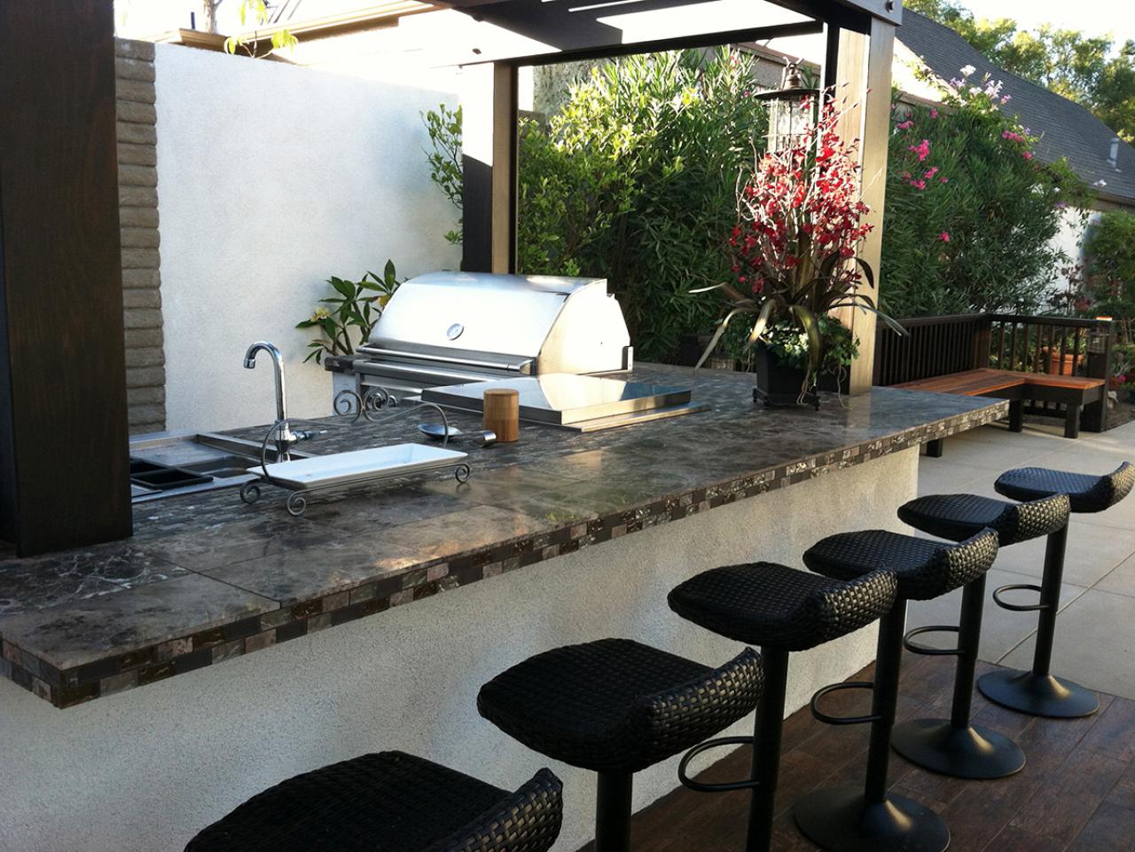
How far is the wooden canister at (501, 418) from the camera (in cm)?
268.9
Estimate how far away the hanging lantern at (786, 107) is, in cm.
374.4
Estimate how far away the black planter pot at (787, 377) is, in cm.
341.8
